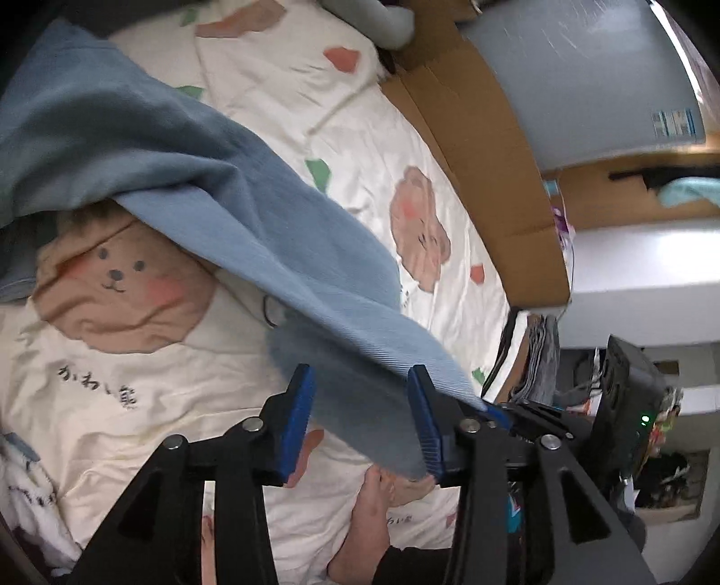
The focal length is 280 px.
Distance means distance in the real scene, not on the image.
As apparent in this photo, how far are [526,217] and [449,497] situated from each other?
2.345 ft

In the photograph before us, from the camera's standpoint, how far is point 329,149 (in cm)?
36.2

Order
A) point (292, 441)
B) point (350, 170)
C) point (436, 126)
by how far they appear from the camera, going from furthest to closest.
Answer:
point (436, 126) → point (350, 170) → point (292, 441)

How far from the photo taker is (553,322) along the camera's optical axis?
640 millimetres

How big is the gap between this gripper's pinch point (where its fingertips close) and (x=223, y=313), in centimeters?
19.7

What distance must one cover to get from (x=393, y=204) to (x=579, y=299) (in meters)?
0.658

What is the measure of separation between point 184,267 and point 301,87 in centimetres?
30.9

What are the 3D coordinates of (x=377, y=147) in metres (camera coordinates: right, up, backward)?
(0.029, 0.267, -0.426)

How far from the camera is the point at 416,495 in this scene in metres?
0.442

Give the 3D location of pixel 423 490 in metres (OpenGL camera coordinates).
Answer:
(0.125, -0.379, -0.453)

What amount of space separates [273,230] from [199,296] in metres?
0.103

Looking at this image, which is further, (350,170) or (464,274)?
(464,274)

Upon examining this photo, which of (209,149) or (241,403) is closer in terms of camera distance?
(209,149)

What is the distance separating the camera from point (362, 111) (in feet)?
1.294

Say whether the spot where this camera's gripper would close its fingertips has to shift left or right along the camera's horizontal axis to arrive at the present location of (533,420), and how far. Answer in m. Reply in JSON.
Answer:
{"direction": "right", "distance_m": 0.143}

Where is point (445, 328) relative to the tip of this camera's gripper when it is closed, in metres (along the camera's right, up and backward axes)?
(0.167, -0.017, -0.398)

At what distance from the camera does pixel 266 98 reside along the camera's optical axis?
0.287m

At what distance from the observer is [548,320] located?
649 mm

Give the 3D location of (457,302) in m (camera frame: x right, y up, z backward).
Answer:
(0.205, 0.000, -0.564)

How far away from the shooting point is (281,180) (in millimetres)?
268

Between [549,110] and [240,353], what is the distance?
30.35 inches

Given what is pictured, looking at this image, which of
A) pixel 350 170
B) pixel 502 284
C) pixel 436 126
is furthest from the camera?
pixel 502 284

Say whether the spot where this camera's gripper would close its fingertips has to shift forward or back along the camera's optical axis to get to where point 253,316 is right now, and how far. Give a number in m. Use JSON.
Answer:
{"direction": "forward", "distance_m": 0.155}

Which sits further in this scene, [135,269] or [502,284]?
[502,284]

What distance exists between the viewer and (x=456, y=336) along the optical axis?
55.4 cm

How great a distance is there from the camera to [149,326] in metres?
0.210

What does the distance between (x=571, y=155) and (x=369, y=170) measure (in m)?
0.515
